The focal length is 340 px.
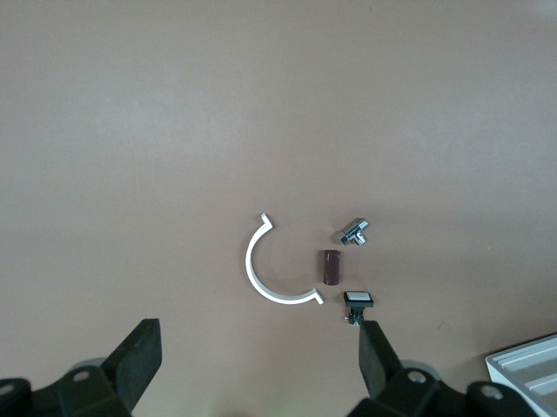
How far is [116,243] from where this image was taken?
0.64 metres

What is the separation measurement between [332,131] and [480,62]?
0.28 metres

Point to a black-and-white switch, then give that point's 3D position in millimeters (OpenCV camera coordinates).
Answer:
[357, 301], at (141, 165, 625)

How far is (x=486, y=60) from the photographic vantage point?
1.923ft

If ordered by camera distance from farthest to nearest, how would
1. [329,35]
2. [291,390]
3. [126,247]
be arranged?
[291,390] → [126,247] → [329,35]

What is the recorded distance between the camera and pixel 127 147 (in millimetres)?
608

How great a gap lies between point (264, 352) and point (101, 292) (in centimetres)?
33.9

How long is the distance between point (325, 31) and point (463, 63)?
0.25 meters

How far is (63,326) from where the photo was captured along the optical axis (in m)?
0.66

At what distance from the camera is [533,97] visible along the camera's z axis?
0.60m

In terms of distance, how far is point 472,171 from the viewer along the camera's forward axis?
616 mm

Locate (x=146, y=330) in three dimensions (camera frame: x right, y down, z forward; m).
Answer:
(-0.056, 0.049, 0.138)

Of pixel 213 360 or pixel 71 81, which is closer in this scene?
pixel 71 81

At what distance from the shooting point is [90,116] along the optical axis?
1.965ft

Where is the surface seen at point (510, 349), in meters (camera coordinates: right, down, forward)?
(0.455, 0.273, 0.664)

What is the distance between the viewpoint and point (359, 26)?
1.894 feet

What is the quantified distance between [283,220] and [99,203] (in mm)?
343

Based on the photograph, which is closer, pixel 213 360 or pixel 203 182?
pixel 203 182
